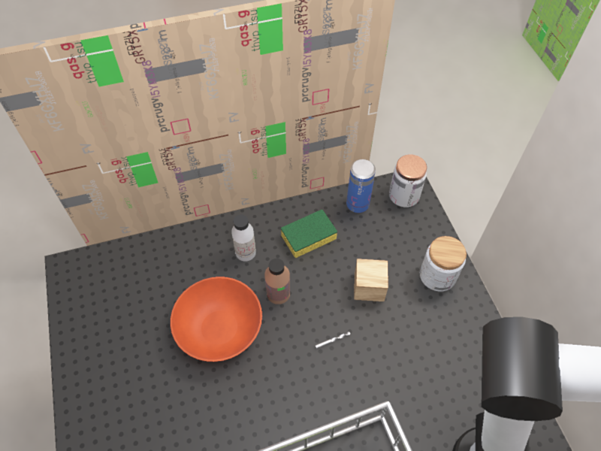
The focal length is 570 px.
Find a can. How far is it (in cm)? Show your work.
Pixel: (360, 186)
Opposite edges: (349, 184), (372, 187)
Span in the image = √((372 - 349)² + (187 - 184)²) = 23 px
Real span ≈ 5.0 cm
Depth = focal length · real span / span in the image = 570 · 5.0 / 23 = 123.9 cm
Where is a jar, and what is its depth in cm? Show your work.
Pixel: (408, 180)
Opposite edges: (401, 206), (414, 155)
Span in the image = √((414 - 401)² + (206 - 155)²) = 53 px
Real span ≈ 12.1 cm
Depth = focal length · real span / span in the image = 570 · 12.1 / 53 = 130.1 cm
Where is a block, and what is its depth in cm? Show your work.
Pixel: (370, 279)
Opposite edges: (370, 300), (371, 260)
Span in the image = √((371 - 370)² + (300 - 260)²) = 40 px
Real span ≈ 8.2 cm
Depth = focal length · real span / span in the image = 570 · 8.2 / 40 = 116.8 cm
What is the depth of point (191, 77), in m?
1.326
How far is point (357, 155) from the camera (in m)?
1.758
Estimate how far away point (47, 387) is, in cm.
169.6
